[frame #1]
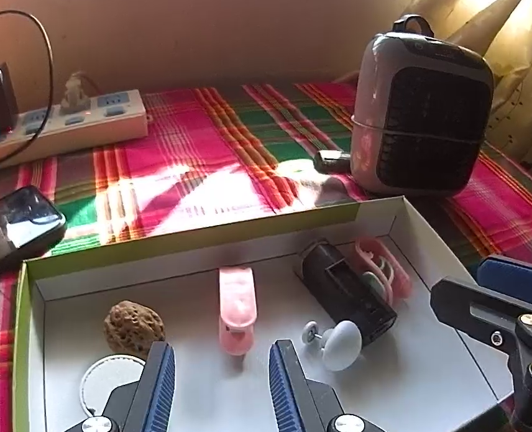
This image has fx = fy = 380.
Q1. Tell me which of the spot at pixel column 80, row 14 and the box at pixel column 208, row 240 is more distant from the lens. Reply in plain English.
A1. Farther: the spot at pixel column 80, row 14

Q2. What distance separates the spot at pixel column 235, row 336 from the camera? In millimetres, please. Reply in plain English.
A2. The camera is 183 mm from the spot at pixel column 235, row 336.

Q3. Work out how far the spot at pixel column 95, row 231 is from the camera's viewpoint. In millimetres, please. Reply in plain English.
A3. 245 mm from the camera.

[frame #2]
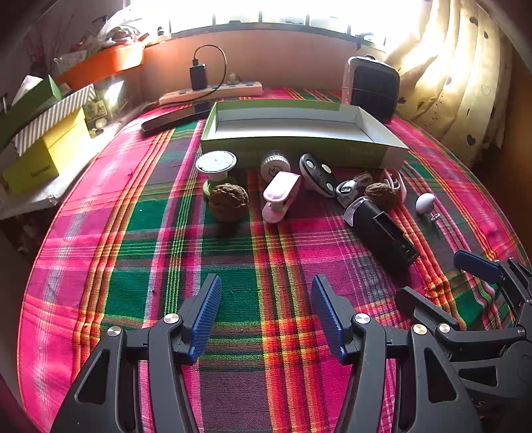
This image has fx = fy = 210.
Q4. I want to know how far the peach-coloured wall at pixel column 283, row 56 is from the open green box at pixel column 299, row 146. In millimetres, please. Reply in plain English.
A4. Roughly 504 mm in a straight line.

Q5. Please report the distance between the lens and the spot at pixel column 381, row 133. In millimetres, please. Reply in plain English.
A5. Maybe 240 mm.

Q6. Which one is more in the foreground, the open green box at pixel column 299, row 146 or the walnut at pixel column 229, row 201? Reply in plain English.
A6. It's the walnut.

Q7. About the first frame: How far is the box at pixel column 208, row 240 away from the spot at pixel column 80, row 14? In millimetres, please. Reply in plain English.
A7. Straight line: 375 mm.

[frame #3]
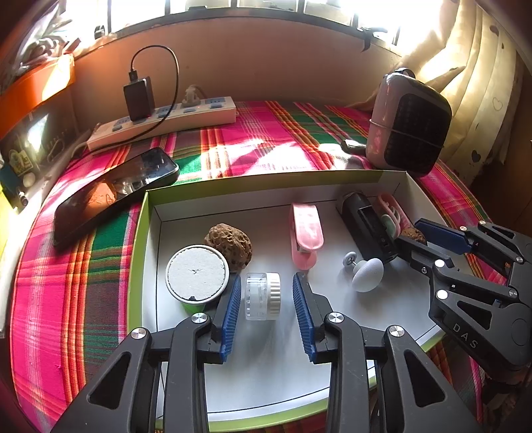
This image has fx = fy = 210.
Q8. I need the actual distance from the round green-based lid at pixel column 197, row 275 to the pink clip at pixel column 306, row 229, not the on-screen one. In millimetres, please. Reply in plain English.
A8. Estimated: 72 mm.

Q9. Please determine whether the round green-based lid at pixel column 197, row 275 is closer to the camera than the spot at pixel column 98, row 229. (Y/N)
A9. Y

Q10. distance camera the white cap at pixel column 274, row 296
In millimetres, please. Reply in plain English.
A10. 99 mm, roughly.

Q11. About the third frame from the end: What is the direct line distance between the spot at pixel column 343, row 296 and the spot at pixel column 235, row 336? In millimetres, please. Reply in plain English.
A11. About 61 mm apart.

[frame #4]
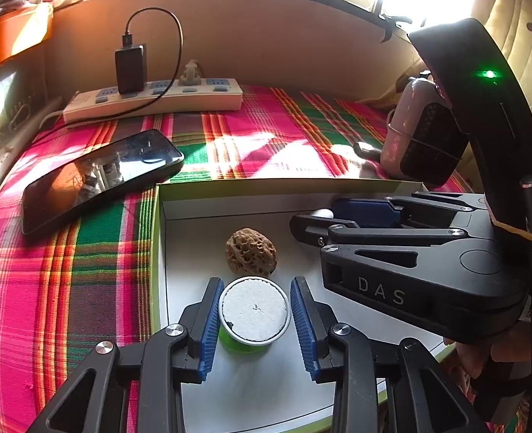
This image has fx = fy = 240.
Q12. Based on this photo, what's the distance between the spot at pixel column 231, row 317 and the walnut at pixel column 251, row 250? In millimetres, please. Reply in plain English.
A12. It comes to 42 mm.

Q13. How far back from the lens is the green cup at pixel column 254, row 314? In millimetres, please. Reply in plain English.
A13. 99 mm from the camera.

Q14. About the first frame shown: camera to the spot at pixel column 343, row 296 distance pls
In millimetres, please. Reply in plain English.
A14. I'd estimate 199 mm.

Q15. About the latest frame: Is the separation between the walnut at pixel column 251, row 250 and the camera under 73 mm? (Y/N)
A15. N

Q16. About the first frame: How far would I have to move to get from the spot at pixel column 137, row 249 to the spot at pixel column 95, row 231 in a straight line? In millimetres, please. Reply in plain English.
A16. My estimate is 69 mm.

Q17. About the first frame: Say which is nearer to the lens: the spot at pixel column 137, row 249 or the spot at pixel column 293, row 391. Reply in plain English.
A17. The spot at pixel column 293, row 391 is closest.

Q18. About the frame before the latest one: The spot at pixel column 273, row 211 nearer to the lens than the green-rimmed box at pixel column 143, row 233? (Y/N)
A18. N

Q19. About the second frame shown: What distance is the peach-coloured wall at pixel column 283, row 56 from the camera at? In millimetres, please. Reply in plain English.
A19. Roughly 454 mm from the viewpoint.

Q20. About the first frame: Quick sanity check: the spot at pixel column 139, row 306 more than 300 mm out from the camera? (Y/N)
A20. N

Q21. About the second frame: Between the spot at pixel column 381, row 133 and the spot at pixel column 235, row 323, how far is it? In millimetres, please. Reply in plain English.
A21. Somewhere around 295 mm.

